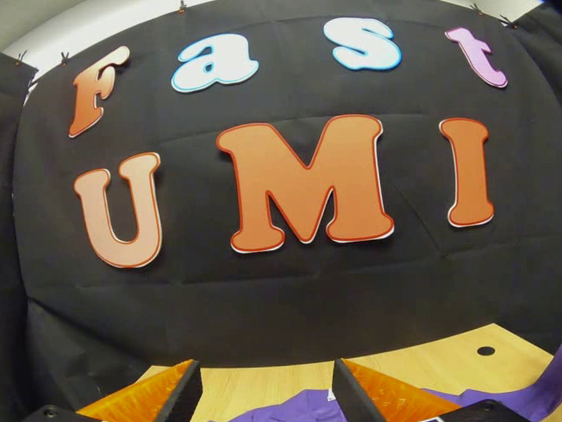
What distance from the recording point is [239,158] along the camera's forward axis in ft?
2.08

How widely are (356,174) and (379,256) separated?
0.750ft

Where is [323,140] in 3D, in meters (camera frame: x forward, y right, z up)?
(0.609, 0.098, 0.185)

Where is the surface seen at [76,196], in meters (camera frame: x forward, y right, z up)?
(0.707, -0.650, 0.077)

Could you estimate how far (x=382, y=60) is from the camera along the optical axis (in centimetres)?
58.6

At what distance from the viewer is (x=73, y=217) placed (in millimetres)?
705

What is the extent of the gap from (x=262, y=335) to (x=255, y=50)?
0.90m

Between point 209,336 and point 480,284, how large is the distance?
32.47 inches

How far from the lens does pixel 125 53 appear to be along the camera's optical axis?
689mm

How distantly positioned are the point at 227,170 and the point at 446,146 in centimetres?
54.7

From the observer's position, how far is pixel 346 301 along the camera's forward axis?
653mm

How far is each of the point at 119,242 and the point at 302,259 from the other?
0.52m

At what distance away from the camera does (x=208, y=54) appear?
0.66 metres

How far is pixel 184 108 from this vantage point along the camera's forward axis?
662 mm

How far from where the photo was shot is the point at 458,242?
0.62m

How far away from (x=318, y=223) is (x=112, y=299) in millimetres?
678

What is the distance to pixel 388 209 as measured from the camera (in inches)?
24.10

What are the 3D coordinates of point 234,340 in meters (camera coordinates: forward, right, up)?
(0.697, -0.132, -0.416)
